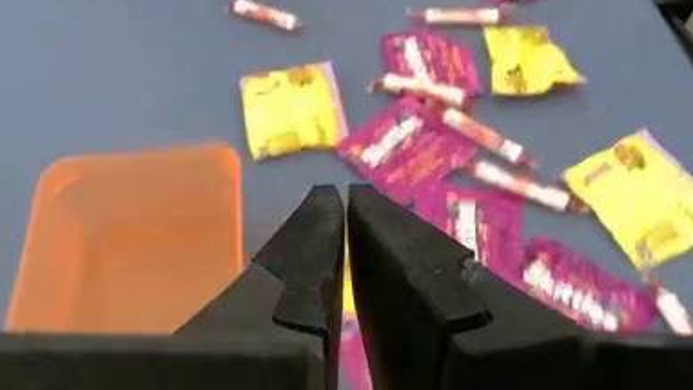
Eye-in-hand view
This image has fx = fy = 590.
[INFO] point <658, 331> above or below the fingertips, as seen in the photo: Below.
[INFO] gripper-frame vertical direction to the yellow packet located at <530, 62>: Down.
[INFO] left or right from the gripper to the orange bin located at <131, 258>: Left.
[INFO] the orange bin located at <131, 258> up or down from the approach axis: Down.
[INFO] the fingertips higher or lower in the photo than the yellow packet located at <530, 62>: Lower.
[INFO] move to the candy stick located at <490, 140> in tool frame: Right by 136 mm, then down by 106 mm, then forward by 305 mm.
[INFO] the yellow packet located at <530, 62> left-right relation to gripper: Right.
